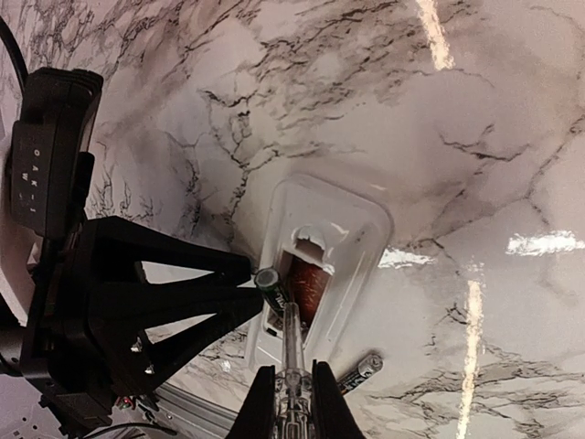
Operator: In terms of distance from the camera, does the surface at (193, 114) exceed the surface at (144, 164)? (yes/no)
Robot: no
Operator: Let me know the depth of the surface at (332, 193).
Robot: 11.7 centimetres
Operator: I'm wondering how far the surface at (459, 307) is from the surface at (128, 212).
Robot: 22.3 centimetres
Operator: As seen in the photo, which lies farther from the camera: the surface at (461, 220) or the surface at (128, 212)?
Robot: the surface at (128, 212)
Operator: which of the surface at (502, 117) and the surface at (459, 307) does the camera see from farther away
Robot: the surface at (459, 307)
